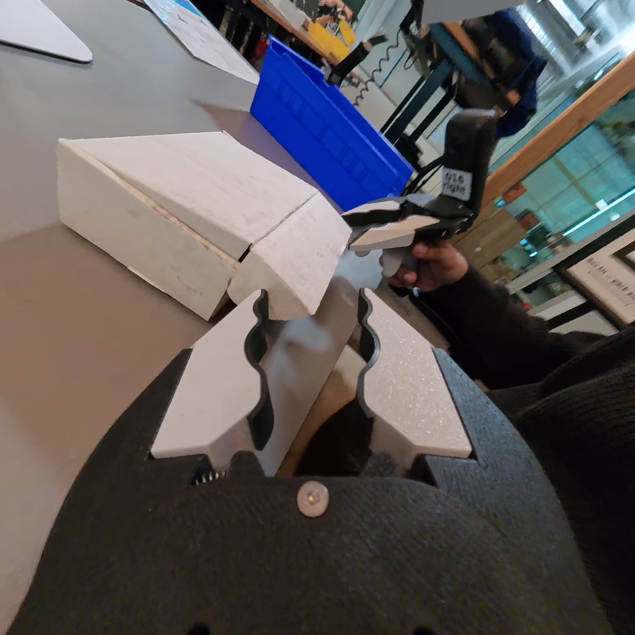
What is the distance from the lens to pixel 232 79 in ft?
1.67

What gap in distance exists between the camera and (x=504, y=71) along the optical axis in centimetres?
119.8

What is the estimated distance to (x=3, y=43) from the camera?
21.5 centimetres

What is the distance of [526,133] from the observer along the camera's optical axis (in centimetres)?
402.9

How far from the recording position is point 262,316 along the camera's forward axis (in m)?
0.11

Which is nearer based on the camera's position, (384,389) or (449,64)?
(384,389)

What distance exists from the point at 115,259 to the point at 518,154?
3007mm

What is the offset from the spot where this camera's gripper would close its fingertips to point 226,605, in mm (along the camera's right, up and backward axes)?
(-13, -56, 114)

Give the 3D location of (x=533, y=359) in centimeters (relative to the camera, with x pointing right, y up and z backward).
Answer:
(30.1, -5.9, -37.0)

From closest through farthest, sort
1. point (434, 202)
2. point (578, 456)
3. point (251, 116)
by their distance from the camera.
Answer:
point (578, 456)
point (434, 202)
point (251, 116)

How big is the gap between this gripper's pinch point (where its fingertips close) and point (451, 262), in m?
0.26

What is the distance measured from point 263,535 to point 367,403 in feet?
0.13

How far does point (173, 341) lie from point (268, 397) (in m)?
0.11

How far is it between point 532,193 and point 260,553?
660.2cm

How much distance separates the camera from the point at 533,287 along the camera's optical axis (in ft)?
13.83

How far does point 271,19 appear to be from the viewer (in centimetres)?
222.1

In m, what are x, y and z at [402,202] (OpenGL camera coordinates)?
(0.100, 0.135, -0.313)

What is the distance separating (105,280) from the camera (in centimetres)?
16.2

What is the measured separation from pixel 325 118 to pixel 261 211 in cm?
34.0

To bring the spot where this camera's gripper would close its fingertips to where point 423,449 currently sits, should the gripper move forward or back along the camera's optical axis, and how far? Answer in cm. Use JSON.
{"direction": "back", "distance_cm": 9.0}

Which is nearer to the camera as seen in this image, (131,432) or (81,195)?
(131,432)

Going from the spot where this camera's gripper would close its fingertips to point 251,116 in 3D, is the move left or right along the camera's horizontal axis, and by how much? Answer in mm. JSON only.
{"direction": "left", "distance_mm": 114}

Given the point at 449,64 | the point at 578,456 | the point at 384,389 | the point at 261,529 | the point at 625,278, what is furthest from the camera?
the point at 449,64

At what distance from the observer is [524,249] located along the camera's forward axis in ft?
15.34

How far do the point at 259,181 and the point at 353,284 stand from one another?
18.3 centimetres

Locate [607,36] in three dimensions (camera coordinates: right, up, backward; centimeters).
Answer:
(340.9, 330.0, -312.9)

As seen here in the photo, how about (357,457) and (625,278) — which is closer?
(357,457)
